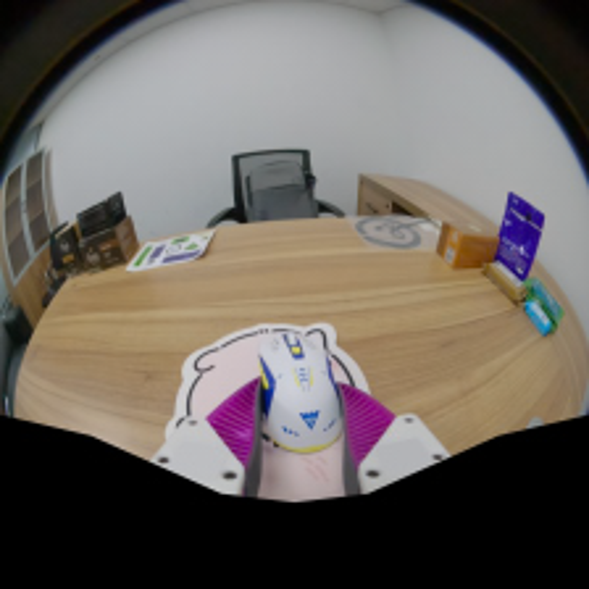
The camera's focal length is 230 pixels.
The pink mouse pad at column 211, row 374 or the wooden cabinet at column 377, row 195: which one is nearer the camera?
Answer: pink mouse pad
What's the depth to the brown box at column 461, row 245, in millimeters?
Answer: 341
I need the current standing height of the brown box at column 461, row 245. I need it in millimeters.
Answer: 78
